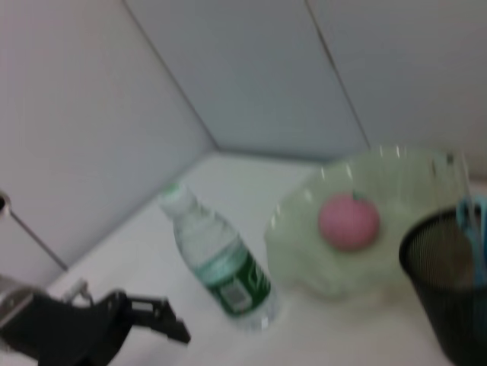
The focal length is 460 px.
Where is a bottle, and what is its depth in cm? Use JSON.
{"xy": [221, 263], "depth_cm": 43.6}
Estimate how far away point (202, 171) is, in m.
0.88
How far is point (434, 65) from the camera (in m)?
0.45
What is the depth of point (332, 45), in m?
0.53
